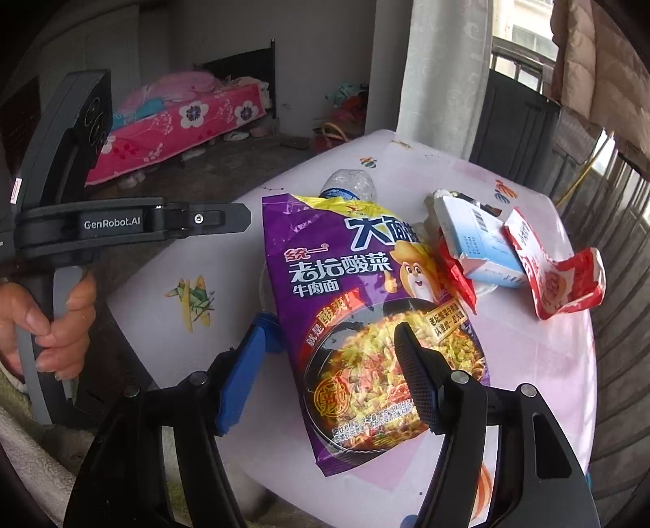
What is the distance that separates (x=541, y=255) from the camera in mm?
276

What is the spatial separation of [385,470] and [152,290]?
0.28 m

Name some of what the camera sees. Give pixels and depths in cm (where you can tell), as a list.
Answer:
- purple noodle packet (366, 309): 15.6 cm
- empty Pepsi bottle (349, 185): 27.5 cm
- pale table (528, 366): 18.5 cm
- blue-white carton (475, 240): 19.4 cm
- red wrapper (557, 280)
- pink cover (183, 122): 141.0 cm

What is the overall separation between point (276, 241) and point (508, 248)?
9.14 inches

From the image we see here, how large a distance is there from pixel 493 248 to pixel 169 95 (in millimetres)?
2434

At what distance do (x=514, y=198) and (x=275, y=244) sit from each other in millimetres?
561

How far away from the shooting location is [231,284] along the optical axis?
0.24 metres

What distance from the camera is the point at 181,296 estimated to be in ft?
0.74

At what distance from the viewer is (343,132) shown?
3.943ft

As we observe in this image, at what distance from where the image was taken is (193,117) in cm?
146.1

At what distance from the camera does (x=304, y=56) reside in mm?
1535

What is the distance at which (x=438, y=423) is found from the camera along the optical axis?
60 millimetres

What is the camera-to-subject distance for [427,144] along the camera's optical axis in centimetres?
85.2

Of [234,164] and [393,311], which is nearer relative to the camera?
[393,311]

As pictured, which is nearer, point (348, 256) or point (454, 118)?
point (348, 256)

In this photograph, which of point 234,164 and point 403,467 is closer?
point 403,467

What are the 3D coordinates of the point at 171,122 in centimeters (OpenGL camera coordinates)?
(-117.8, 106.1, -132.9)

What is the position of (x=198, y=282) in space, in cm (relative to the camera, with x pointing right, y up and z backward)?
(-14.2, -1.6, -24.0)
